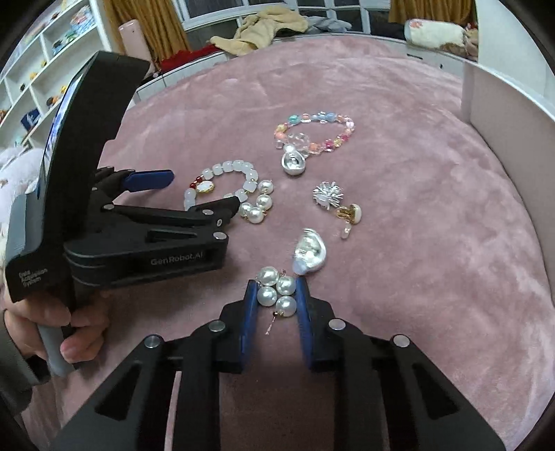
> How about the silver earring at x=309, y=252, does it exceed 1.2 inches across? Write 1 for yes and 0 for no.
0
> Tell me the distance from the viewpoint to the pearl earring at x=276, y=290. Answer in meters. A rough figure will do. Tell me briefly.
The depth of the pearl earring at x=276, y=290 is 0.11 meters.
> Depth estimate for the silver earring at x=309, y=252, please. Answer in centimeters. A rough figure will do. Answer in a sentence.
Along the camera's viewing axis, the silver earring at x=309, y=252 is 12 centimeters out.
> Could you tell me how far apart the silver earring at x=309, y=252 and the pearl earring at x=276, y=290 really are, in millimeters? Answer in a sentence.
The real-world distance between the silver earring at x=309, y=252 and the pearl earring at x=276, y=290 is approximately 28 millimeters.
